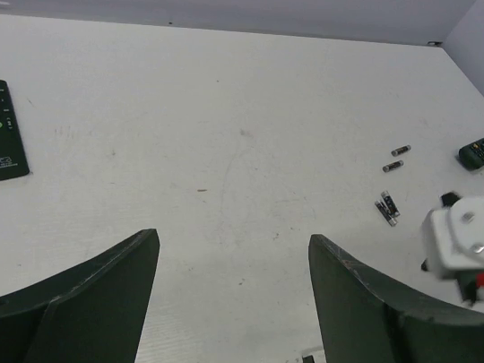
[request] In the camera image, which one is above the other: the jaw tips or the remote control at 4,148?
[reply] the remote control at 4,148
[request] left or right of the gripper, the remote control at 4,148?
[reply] left
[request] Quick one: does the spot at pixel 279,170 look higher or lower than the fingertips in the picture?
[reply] higher
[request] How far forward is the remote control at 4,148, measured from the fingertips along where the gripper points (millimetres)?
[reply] 220
